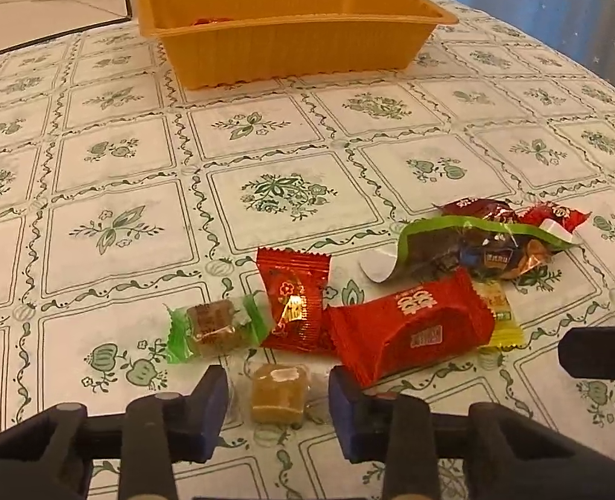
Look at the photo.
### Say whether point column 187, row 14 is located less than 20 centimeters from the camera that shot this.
no

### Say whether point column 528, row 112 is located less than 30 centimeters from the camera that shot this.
no

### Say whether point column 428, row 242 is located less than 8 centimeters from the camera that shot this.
no

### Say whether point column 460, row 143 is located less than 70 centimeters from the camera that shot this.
yes

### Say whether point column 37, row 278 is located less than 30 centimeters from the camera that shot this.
yes

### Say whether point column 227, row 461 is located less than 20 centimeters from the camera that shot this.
yes

